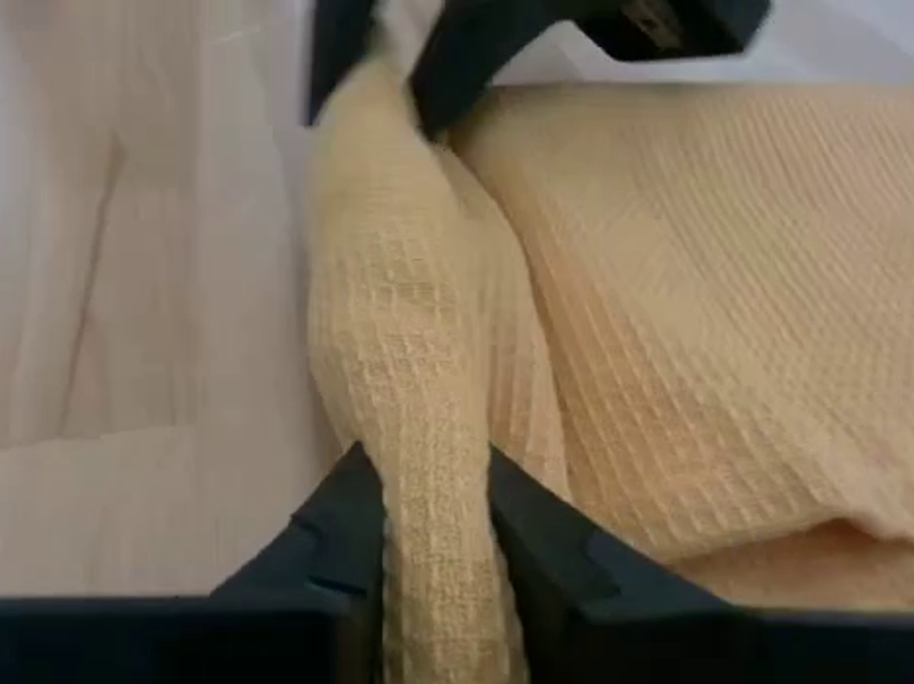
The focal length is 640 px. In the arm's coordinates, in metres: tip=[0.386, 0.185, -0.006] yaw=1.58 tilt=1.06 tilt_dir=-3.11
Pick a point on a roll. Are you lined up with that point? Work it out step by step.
Roll: at (406, 353)
Going straight down, the gripper lands at: (430, 465)
Gap right in the picture ≈ -0.004 m
Gap up in the picture ≈ 0.007 m
Picture right, in the arm's axes = (cos(yaw), sin(yaw)) = (cos(1.58), sin(1.58)) = (-0.009, 1.000)
Picture up, in the arm's axes = (-sin(yaw), cos(yaw)) = (-1.000, -0.009)
Move = gap right × picture right + gap up × picture up = -0.004 × (-0.009, 1.000) + 0.007 × (-1.000, -0.009) = (-0.007, -0.004) m
New position = tip + move = (0.386, 0.185) + (-0.007, -0.004) = (0.379, 0.181) m
Distance to move = √((-0.007)² + (-0.004)²) = 0.008 m
Lined up (within 0.02 m)? 0.008 < 0.02, so yes
